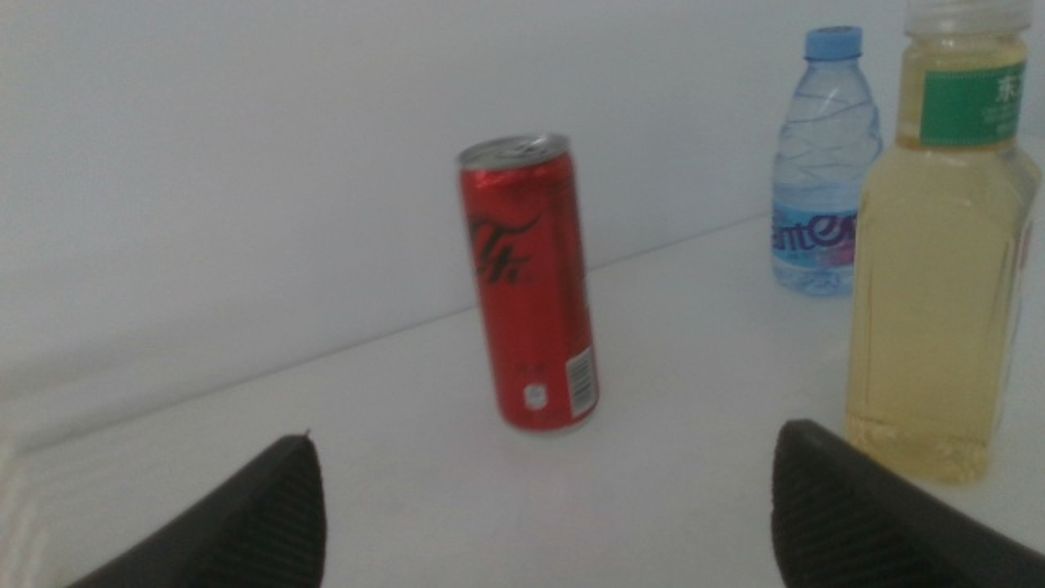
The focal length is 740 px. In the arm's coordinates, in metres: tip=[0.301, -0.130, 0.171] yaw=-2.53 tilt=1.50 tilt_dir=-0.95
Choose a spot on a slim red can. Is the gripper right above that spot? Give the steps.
Slim red can: at (531, 281)
Where the gripper would land: below the image
Gap right in the image ≈ -0.007 m
Gap up in the image ≈ 0.214 m
Image right, in the arm's axes = (cos(yaw), sin(yaw)) = (cos(-2.53), sin(-2.53)) = (-0.819, -0.574)
Image up, in the arm's axes = (-sin(yaw), cos(yaw)) = (0.574, -0.819)
Move = gap right × image right + gap up × image up = -0.007 × (-0.819, -0.574) + 0.214 × (0.574, -0.819) = (0.129, -0.171) m
Target = tip + move = (0.301, -0.130) + (0.129, -0.171) = (0.430, -0.301) m
Length of the move = √(0.129² + (-0.171)²) = 0.214 m
Lined up (within 0.02 m)? 0.214 ≥ 0.02, so no
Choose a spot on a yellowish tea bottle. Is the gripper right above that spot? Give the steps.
Yellowish tea bottle: at (938, 245)
Where the gripper would land: below the image
Gap right in the image ≈ 0.147 m
Gap up in the image ≈ 0.162 m
Image right, in the arm's axes = (cos(yaw), sin(yaw)) = (cos(-2.53), sin(-2.53)) = (-0.819, -0.574)
Image up, in the arm's axes = (-sin(yaw), cos(yaw)) = (0.574, -0.819)
Move = gap right × image right + gap up × image up = 0.147 × (-0.819, -0.574) + 0.162 × (0.574, -0.819) = (-0.027, -0.217) m
Target = tip + move = (0.301, -0.130) + (-0.027, -0.217) = (0.274, -0.347) m
Length of the move = √((-0.027)² + (-0.217)²) = 0.219 m
Lined up (within 0.02 m)? 0.219 ≥ 0.02, so no
